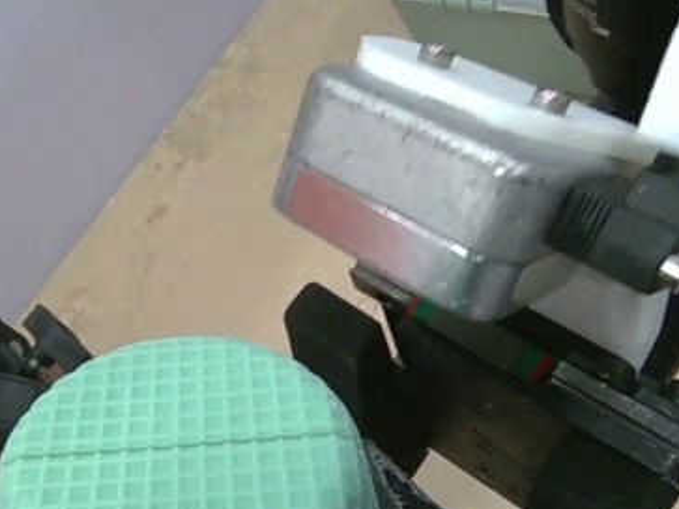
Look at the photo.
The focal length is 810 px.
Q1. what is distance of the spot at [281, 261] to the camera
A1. approx. 65.0 cm

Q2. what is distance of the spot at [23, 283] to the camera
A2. approx. 72.9 cm

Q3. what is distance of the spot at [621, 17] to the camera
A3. approx. 16.8 cm

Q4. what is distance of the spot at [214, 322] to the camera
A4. approx. 63.9 cm

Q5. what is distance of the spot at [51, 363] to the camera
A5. approx. 26.5 cm

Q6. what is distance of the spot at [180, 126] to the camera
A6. approx. 79.9 cm

